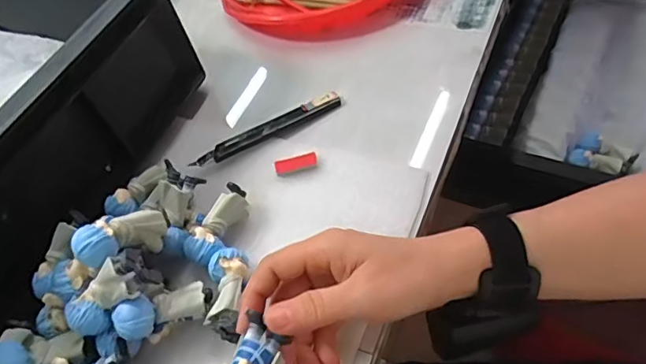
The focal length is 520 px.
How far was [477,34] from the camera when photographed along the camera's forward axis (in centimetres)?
48.8

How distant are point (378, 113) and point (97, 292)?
0.261 metres

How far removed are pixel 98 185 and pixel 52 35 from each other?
7.96 inches

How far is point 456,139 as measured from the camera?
16.84 inches

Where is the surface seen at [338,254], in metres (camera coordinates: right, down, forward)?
(0.009, 0.040, 0.290)

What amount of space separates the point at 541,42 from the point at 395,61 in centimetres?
34.9

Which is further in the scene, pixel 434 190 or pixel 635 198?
pixel 434 190

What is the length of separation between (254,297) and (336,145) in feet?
0.570

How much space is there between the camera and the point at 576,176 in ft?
1.803

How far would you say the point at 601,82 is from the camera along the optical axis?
0.668m

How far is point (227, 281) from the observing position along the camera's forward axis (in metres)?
0.341

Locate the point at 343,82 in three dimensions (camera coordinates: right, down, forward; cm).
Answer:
(1.9, -9.1, 47.2)

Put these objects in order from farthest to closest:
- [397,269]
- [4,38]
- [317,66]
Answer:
[4,38] → [317,66] → [397,269]

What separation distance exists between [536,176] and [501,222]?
0.958 ft

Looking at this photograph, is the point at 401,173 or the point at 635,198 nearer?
the point at 635,198

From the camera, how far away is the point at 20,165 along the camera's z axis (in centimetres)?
40.4

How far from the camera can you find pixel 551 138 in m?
0.617

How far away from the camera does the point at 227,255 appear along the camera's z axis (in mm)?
353

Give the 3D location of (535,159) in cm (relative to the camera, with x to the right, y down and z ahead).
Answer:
(23.2, -2.5, 56.6)

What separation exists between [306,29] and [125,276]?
1.046ft

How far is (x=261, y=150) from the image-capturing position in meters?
0.430

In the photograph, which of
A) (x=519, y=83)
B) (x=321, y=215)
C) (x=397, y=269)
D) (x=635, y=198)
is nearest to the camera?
(x=397, y=269)

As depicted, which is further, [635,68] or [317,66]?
[635,68]
